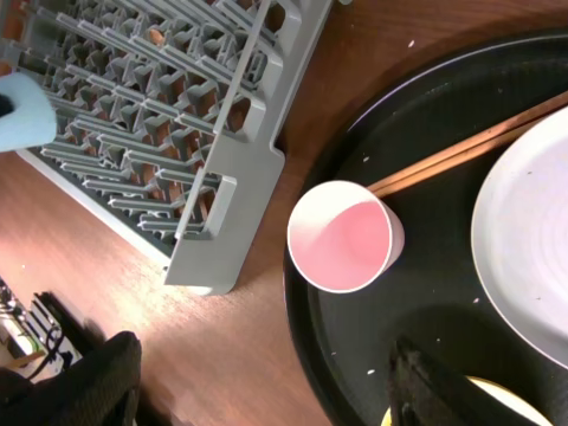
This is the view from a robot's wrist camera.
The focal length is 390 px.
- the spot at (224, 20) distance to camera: 0.414 m
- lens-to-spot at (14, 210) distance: 0.662 m
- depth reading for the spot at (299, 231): 0.288 m
